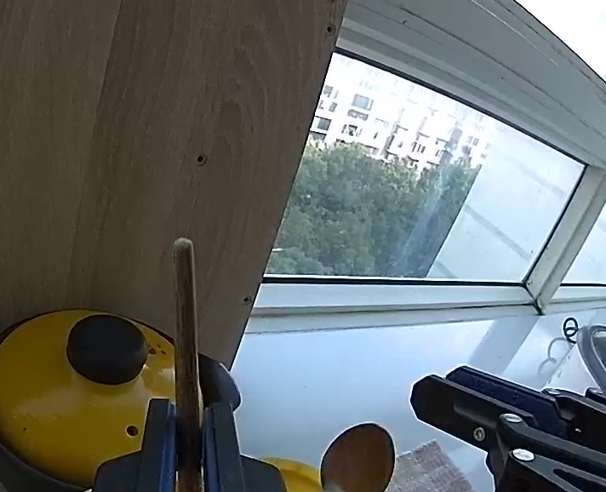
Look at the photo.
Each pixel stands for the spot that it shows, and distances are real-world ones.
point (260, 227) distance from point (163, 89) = 15.0 cm
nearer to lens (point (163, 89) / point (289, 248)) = Point (163, 89)
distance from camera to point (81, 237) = 35.5 cm
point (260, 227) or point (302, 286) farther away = Point (302, 286)
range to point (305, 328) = 63.3 cm
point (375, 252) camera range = 73.3 cm
